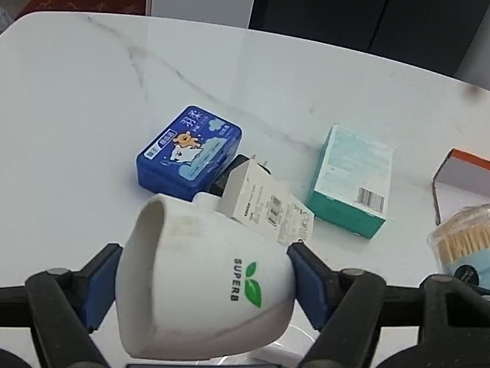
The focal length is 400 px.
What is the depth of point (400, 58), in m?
1.36
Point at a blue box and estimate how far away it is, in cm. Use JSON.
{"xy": [187, 156], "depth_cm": 33.3}
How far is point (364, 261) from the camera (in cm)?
32.1
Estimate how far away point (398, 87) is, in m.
0.52
